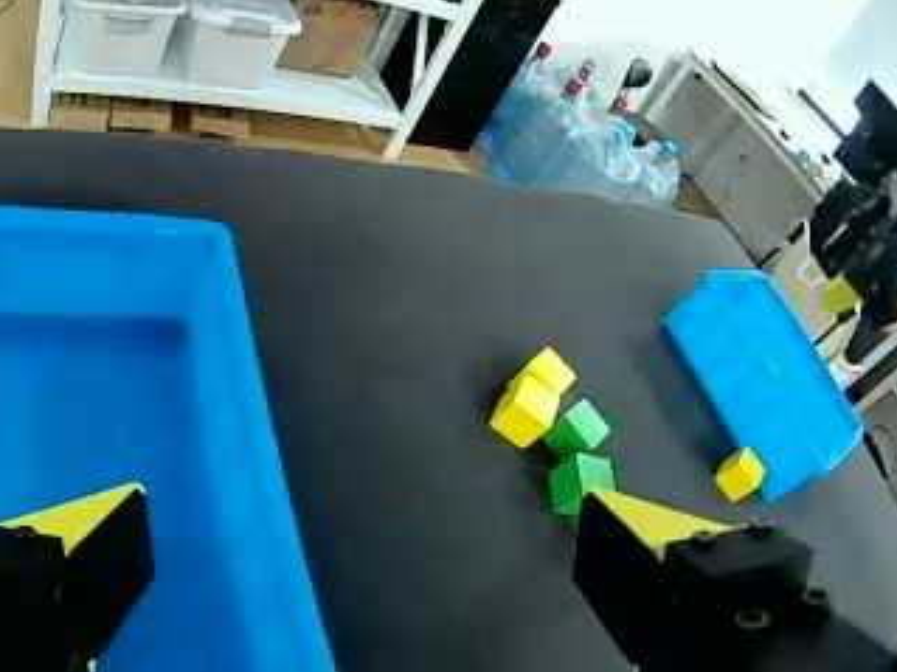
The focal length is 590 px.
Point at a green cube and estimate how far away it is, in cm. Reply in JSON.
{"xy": [589, 470], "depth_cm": 33.3}
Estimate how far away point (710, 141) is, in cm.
271.0
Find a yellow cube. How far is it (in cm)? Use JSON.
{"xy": [524, 414], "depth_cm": 35.3}
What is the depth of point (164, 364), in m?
0.30
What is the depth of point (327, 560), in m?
0.27
